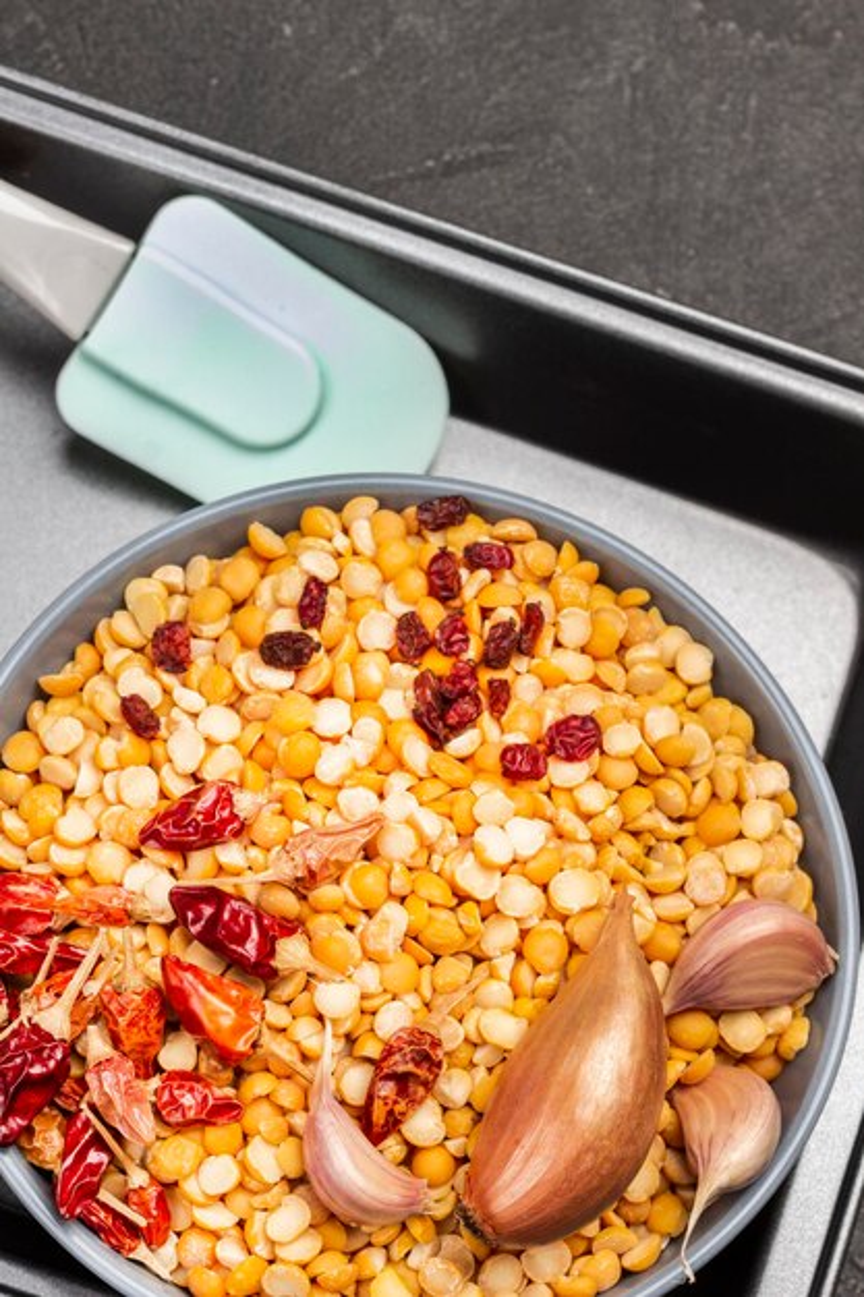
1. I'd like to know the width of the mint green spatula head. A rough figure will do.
around 5cm
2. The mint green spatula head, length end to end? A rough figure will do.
around 7cm
